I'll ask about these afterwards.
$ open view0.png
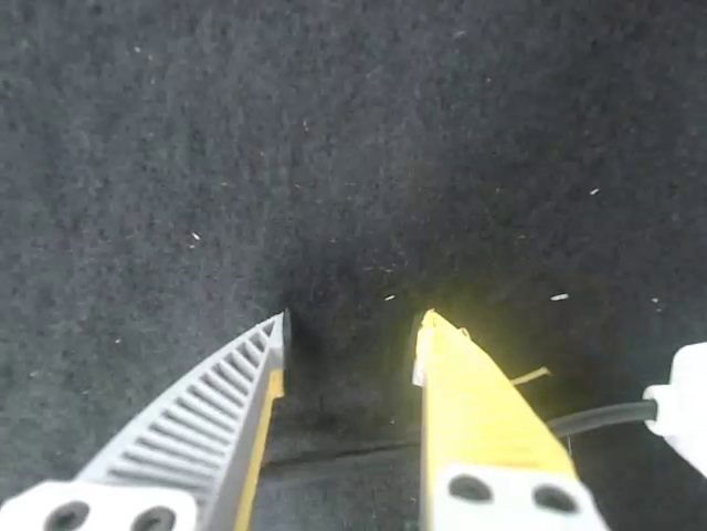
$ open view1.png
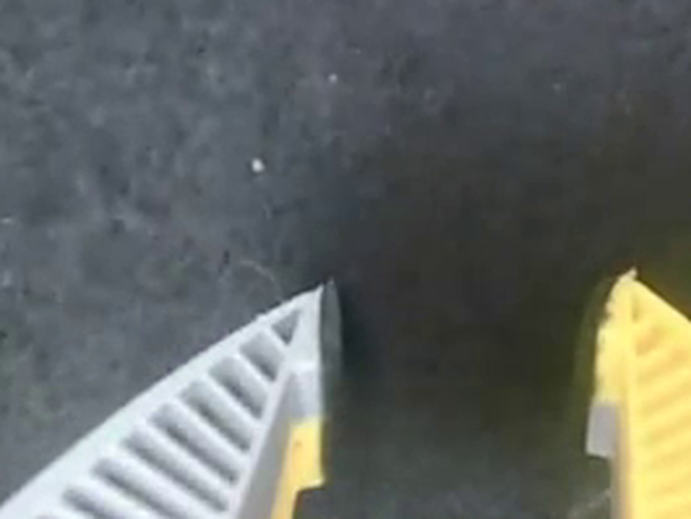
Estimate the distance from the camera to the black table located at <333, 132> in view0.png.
10.8 centimetres or so.

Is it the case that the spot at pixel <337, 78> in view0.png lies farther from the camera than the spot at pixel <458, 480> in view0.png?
yes

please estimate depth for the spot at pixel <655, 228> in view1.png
The camera is 10.6 centimetres from the spot at pixel <655, 228> in view1.png.

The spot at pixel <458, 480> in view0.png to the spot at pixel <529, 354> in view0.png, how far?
They're about 5.6 centimetres apart.

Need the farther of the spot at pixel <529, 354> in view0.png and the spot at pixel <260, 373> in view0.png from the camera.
The spot at pixel <529, 354> in view0.png is deeper.

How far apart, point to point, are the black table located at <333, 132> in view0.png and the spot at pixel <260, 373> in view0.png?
Straight line: 5.2 centimetres.

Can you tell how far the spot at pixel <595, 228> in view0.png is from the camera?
11.3 centimetres or so.

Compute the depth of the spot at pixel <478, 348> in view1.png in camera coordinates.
It's 11.3 centimetres away.

